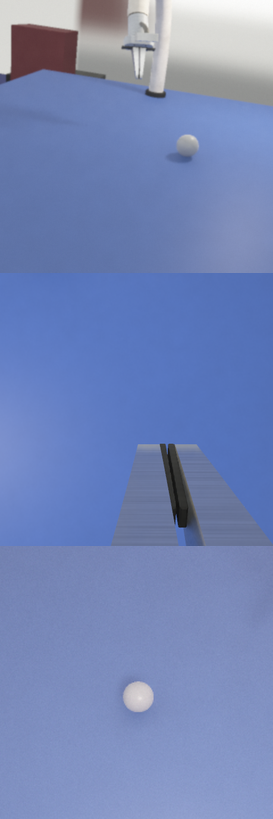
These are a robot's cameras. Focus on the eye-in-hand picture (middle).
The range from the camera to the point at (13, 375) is 0.261 m.
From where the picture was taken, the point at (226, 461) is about 0.248 m away.
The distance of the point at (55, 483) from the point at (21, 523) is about 0.042 m.
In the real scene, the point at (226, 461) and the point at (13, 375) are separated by 0.188 m, point to point.
